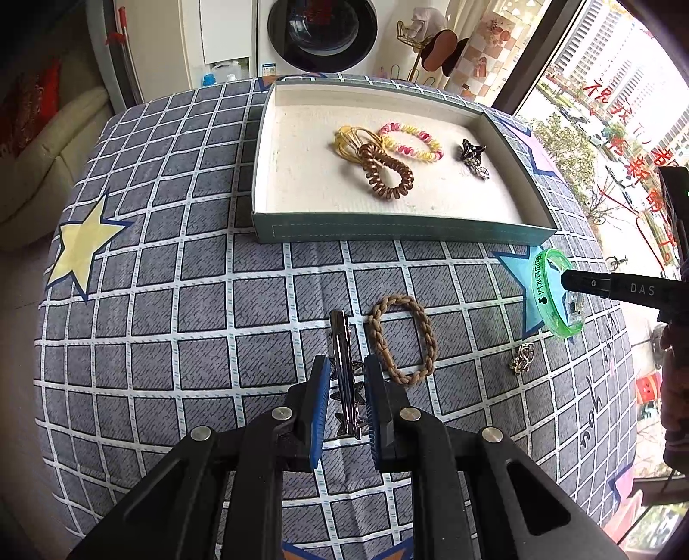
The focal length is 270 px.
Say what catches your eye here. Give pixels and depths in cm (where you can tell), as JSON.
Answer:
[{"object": "tray", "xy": [401, 231], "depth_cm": 19.3}, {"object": "metal hair clip", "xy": [345, 371], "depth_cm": 12.9}, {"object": "braided band", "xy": [403, 338]}]

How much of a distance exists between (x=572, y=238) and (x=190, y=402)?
45.6cm

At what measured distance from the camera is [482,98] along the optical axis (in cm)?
77.6

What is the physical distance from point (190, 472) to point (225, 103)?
379mm

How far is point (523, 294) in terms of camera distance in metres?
0.21

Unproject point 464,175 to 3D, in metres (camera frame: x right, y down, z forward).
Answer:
(0.129, -0.131, 0.251)

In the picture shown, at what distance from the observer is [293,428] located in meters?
0.07

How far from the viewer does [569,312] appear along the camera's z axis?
8.39 inches

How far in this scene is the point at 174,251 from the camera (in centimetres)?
17.5

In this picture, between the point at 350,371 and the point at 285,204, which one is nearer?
the point at 350,371

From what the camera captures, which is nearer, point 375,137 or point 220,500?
point 220,500

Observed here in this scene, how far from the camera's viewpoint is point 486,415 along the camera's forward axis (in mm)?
167

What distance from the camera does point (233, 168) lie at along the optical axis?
212 mm

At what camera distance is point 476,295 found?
0.664 ft

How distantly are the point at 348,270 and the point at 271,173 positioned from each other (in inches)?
4.51

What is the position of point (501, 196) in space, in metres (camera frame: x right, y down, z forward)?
(0.177, -0.112, 0.253)

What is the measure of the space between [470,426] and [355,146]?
258mm
